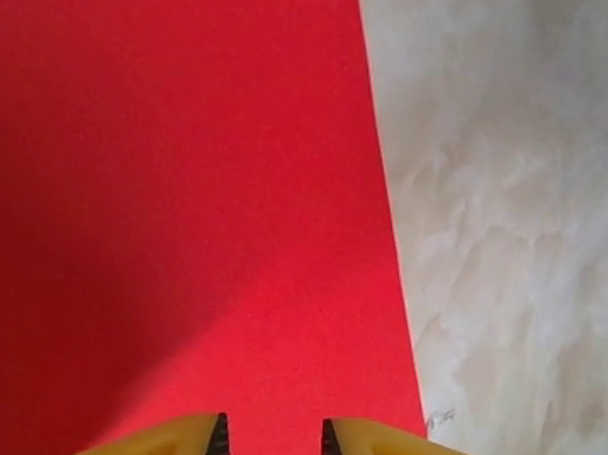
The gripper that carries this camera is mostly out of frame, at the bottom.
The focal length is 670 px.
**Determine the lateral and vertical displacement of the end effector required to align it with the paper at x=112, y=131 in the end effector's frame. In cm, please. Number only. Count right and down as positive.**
-2.5, -3.8

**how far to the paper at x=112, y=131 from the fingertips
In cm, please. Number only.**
5.2

